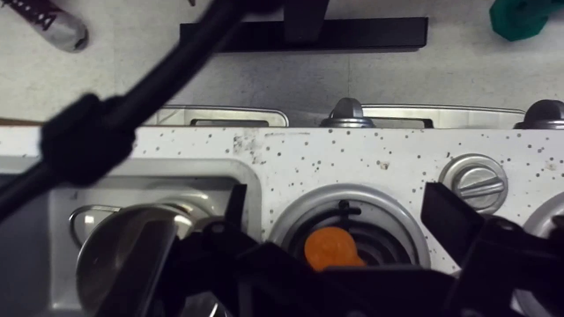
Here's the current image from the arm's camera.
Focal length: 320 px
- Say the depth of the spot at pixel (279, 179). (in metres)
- About 0.265 metres.
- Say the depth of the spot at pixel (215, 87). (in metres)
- About 0.844 metres.
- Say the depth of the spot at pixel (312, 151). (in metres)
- About 0.263 metres.
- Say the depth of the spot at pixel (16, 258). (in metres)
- About 0.310 metres.
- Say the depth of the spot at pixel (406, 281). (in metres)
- About 0.086 metres.
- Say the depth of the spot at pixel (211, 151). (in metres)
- About 0.266 metres.
